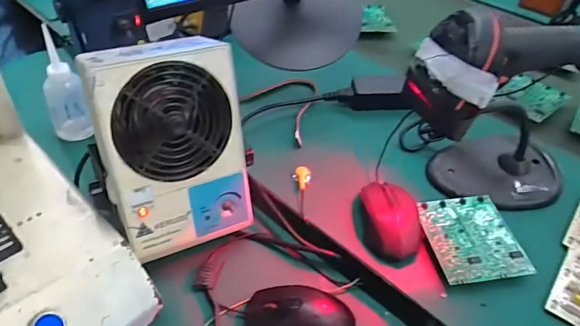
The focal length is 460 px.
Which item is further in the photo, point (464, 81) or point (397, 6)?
point (397, 6)

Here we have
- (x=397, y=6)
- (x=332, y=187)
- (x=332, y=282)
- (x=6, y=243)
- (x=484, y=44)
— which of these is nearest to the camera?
(x=484, y=44)

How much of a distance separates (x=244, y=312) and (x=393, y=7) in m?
0.74

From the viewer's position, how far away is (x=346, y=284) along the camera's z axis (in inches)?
20.54

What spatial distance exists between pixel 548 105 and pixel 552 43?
30.1 cm

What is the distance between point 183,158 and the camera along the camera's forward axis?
0.47 m

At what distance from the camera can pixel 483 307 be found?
463 mm

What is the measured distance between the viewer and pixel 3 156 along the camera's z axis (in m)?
0.54

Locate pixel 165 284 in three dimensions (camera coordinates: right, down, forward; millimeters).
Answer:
(-141, 138, 510)

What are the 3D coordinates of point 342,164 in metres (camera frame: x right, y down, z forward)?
(0.076, 0.002, 0.666)

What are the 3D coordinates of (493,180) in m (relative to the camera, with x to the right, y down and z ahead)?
(0.256, 0.022, 0.587)

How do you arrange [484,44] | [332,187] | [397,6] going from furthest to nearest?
[397,6]
[332,187]
[484,44]

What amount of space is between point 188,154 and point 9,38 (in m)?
0.80

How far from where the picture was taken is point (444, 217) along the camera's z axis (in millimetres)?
526

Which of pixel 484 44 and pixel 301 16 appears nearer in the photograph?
pixel 484 44

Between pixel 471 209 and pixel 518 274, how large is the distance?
0.09m

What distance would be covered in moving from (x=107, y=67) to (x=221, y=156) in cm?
14.7

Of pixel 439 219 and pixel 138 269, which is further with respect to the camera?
pixel 439 219

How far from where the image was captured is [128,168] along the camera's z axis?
1.454ft

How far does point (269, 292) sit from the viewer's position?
49.5cm

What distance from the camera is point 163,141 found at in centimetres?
45.7

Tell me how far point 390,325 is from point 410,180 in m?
0.20

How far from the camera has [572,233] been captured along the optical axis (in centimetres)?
52.1
